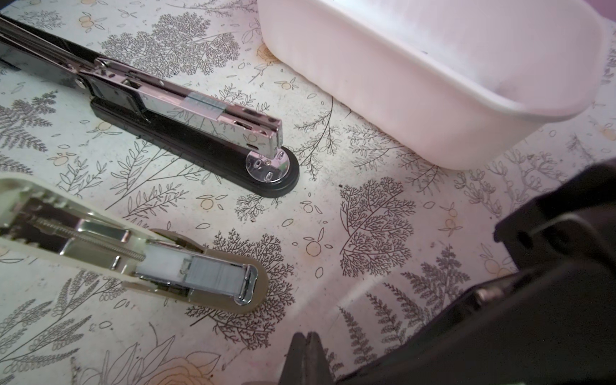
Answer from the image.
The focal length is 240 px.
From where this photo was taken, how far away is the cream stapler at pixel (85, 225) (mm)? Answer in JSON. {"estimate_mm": 96}
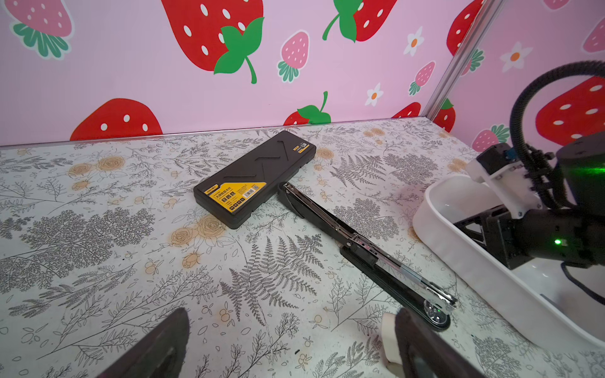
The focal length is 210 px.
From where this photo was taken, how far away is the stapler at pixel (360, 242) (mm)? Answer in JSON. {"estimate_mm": 301}
